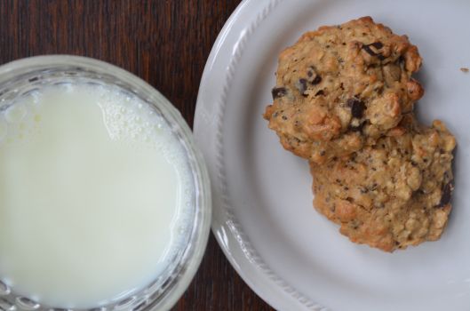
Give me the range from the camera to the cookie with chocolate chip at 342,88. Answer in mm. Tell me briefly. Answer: Depth: 384 mm.
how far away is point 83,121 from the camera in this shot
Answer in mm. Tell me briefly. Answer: Looks like 380 mm.
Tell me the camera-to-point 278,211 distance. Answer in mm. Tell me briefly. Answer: It's 424 mm away.
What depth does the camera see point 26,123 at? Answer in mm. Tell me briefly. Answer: 383 mm from the camera.
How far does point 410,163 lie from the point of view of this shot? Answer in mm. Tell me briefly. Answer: 393 mm.
